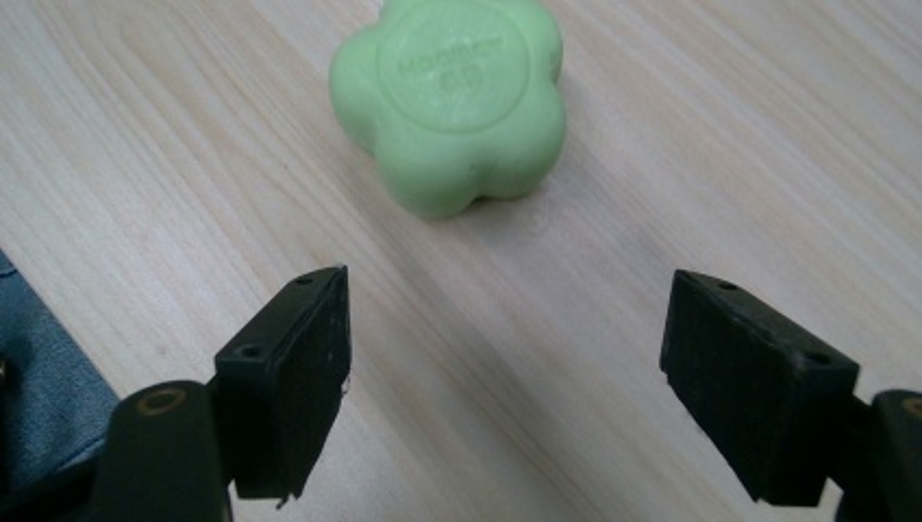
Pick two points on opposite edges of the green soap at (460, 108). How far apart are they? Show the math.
Real span ~ 5.8 cm
Edge pixels: (335, 108), (564, 108)
Span in pixels = 564 - 335 = 229 px
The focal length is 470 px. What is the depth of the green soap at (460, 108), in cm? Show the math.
Depth = focal length * real span / span in pixels = 470 * 5.8 / 229 = 11.9 cm
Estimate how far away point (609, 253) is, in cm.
14.6
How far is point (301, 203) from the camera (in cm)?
14.4
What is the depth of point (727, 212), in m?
0.15
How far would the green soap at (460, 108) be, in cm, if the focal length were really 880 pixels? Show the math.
Depth = focal length * real span / span in pixels = 880 * 5.8 / 229 = 22.3 cm
